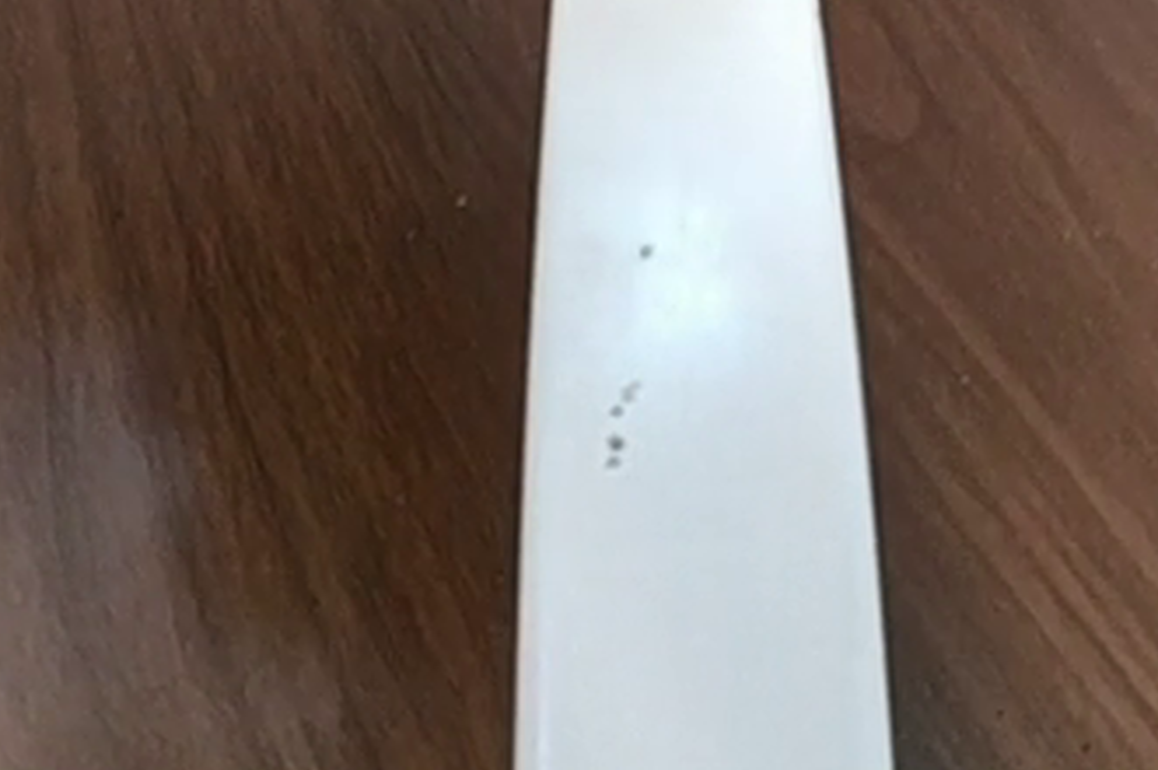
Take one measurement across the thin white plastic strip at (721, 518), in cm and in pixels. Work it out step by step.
True size ≈ 2.7 cm
Edge pixels: (527, 521), (870, 516)
Size in the image = √((870 − 527)² + (521 − 516)²) = 343 px
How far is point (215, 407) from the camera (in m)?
0.17
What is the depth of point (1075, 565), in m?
0.19
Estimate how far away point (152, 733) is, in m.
0.14
